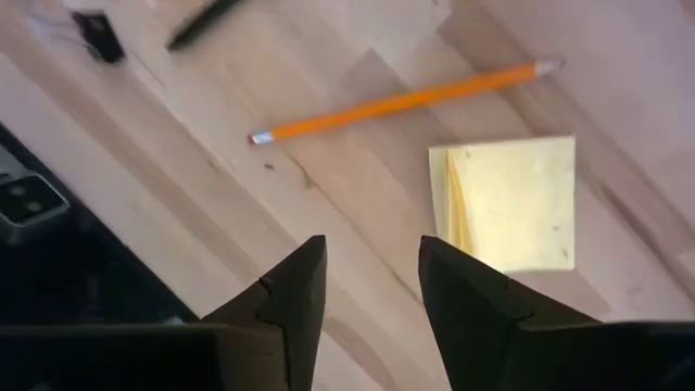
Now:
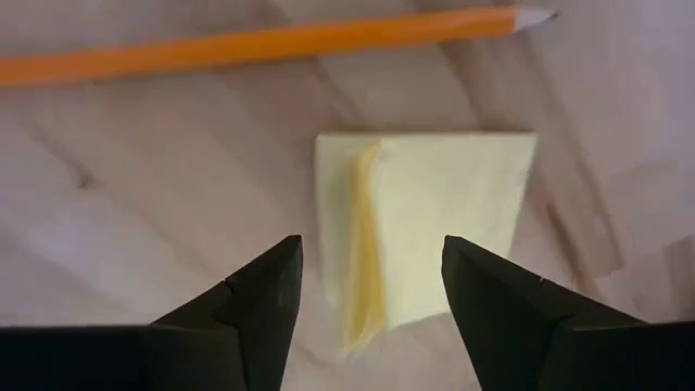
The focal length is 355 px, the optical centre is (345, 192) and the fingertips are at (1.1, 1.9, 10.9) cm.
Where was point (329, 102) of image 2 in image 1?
[434, 128]
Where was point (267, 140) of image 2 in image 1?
[401, 153]
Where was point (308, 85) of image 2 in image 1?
[422, 119]
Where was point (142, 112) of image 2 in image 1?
[339, 144]
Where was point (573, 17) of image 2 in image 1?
[579, 62]
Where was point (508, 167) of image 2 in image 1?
[558, 160]
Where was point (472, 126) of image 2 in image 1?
[526, 134]
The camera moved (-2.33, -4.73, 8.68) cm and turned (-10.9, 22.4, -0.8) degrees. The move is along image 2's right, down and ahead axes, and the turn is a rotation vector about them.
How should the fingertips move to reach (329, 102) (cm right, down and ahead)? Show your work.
Same point in image 1: (434, 128)
Lens distortion: small
Without the rotation = (434, 128) rotated by (10.9, -22.4, 0.8) degrees = (295, 57)
Shift in y = 57 - 102 = -45 px
Pixels from centre = 57 - 192 = -135 px
Depth = (focal length * move down - pixels from centre * move ahead) / shift = (355 * (-4.73) - (-135) * 8.68) / (-45) = (-1679.15 - (-1171.8)) / (-45) = -507.35 / (-45) = 11.3 cm
Right of the camera = (x - centre x) * depth / focal length = (329 - 345) * 11.3 / 355 = -0.5 cm
Down from the camera = (y - centre y) * depth / focal length = (102 - 192) * 11.3 / 355 = -2.9 cm
Offset = (right, down, depth) - fingertips = (-0.5, -2.9, 11.3) - (1.1, 1.9, 10.9) = (-1.6, -4.8, 0.4) cm
Between the fingers? no
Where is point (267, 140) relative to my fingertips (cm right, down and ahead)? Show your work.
Same point in image 1: (401, 153)
Lens distortion: small
Without the rotation = (401, 153) rotated by (10.9, -22.4, 0.8) degrees = (260, 80)
Shift in y = 80 - 140 = -60 px
Pixels from centre = 80 - 192 = -112 px
Depth = (focal length * move down - pixels from centre * move ahead) / shift = (355 * (-4.73) - (-112) * 8.68) / (-60) = (-1679.15 - (-972.16)) / (-60) = -706.99 / (-60) = 11.8 cm
Right of the camera = (x - centre x) * depth / focal length = (267 - 345) * 11.8 / 355 = -2.6 cm
Down from the camera = (y - centre y) * depth / focal length = (140 - 192) * 11.8 / 355 = -1.7 cm
Offset = (right, down, depth) - fingertips = (-2.6, -1.7, 11.8) - (1.1, 1.9, 10.9) = (-3.7, -3.6, 0.9) cm
Between the fingers? no
